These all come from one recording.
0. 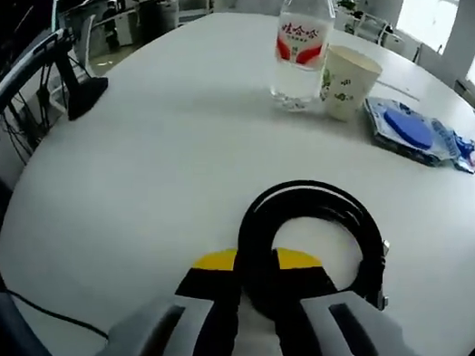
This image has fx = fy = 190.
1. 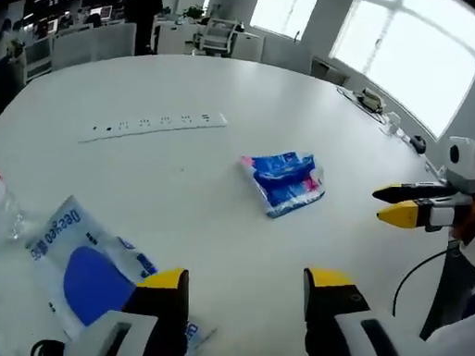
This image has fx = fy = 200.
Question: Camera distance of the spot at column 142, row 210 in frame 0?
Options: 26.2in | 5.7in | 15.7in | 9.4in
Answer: 5.7in

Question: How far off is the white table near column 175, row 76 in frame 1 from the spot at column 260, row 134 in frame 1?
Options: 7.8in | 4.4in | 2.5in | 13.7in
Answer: 13.7in

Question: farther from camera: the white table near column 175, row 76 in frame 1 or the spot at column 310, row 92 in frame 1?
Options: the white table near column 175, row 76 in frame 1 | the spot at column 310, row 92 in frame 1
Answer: the spot at column 310, row 92 in frame 1

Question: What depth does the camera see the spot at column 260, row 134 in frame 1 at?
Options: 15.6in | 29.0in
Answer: 15.6in

